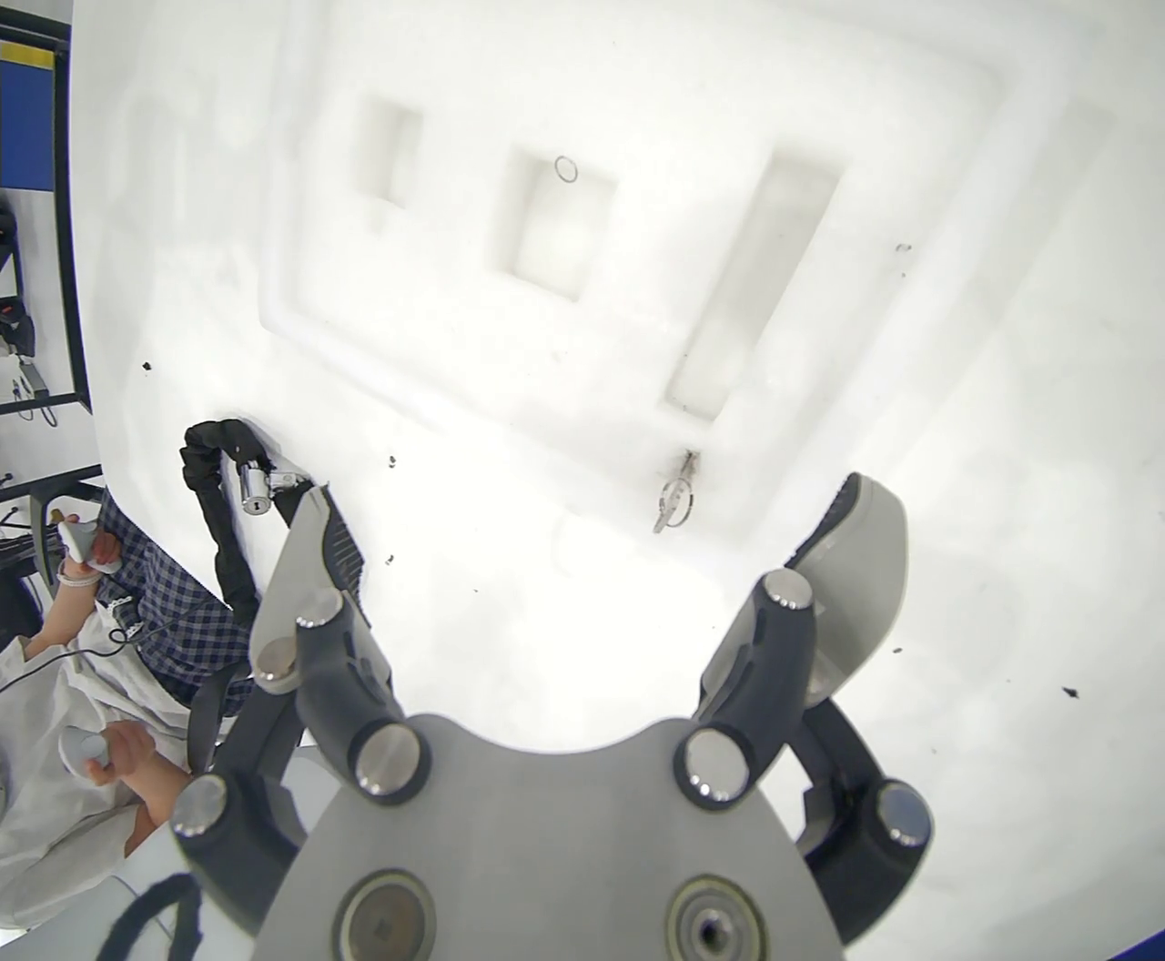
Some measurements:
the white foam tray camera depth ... 16.5 cm
